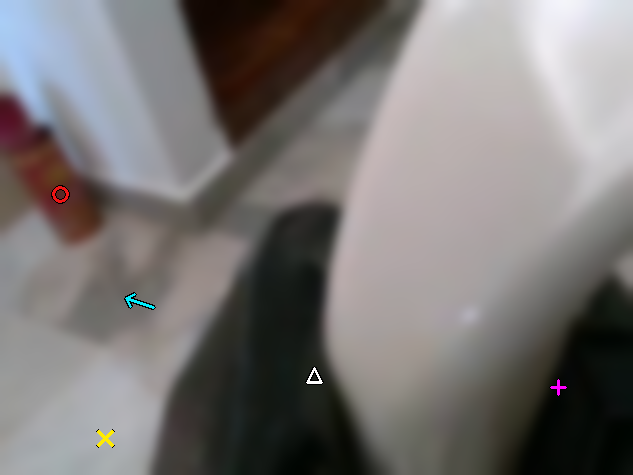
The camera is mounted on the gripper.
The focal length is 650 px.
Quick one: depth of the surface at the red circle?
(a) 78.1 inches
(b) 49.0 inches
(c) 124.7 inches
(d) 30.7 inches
(b)

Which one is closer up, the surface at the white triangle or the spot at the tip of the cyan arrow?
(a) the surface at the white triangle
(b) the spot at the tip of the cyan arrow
(a)

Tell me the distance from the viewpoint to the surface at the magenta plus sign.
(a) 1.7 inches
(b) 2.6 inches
(b)

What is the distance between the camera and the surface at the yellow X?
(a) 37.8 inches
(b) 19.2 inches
(a)

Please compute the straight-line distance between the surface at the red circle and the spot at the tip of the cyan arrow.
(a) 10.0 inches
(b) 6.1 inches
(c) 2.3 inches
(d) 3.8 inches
(a)

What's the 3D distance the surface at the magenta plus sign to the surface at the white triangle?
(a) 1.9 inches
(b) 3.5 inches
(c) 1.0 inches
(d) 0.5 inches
(c)

